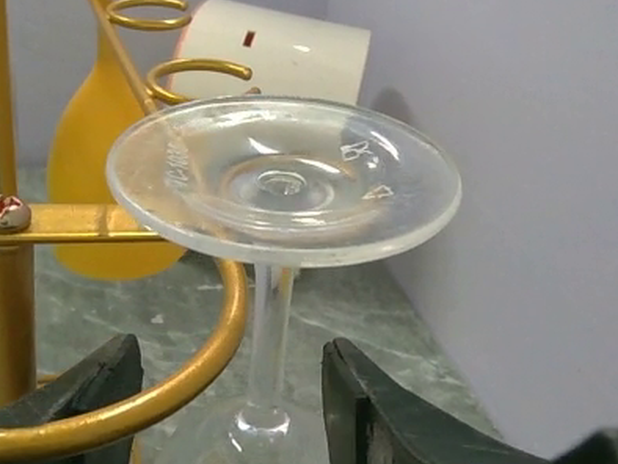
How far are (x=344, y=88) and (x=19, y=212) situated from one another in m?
0.475

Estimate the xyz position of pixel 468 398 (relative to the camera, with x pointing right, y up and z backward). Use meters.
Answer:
(0.145, -0.153, -0.567)

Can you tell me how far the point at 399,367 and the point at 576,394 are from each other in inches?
6.48

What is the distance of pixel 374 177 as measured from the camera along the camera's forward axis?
13.1cm

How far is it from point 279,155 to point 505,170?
43.6 centimetres

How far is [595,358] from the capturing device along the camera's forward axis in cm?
44.9

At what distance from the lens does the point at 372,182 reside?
130 millimetres

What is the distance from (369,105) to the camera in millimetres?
757

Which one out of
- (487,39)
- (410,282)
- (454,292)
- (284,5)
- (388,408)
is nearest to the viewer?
(388,408)

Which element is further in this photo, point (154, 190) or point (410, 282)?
point (410, 282)

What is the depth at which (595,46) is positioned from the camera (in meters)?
0.443

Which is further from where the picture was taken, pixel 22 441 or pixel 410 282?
pixel 410 282

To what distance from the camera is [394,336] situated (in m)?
0.625

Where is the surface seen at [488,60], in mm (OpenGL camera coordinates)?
(152, 146, -550)

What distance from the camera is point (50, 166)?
34.1 cm

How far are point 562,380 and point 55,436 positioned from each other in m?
0.478

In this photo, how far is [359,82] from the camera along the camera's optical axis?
1.837ft

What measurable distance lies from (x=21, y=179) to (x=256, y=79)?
0.382 meters

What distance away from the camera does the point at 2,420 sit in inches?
3.28

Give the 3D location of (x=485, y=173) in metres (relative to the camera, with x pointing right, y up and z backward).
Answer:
(0.154, 0.051, -0.559)

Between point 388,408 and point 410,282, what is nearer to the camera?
point 388,408

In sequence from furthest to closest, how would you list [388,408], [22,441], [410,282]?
[410,282], [388,408], [22,441]

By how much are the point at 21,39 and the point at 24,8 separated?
0.038 metres
